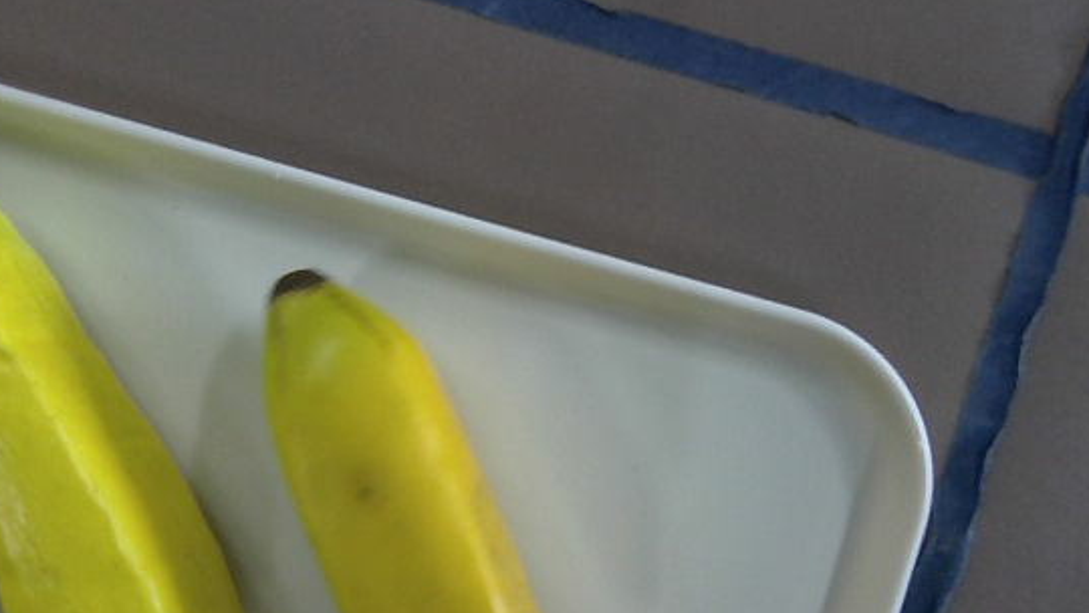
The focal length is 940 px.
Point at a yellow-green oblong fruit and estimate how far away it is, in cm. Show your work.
Position in the image: (418, 555)
Opposite edges: (327, 580), (502, 518)
Size in pixels = √((502 − 327)² + (580 − 518)²) = 186 px
True size ≈ 3.5 cm
Distance = focal length × true size ÷ size in pixels = 940 × 3.5 ÷ 186 = 17.7 cm
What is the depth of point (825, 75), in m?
0.20
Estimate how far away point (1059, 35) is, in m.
0.20
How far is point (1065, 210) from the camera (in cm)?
19.5
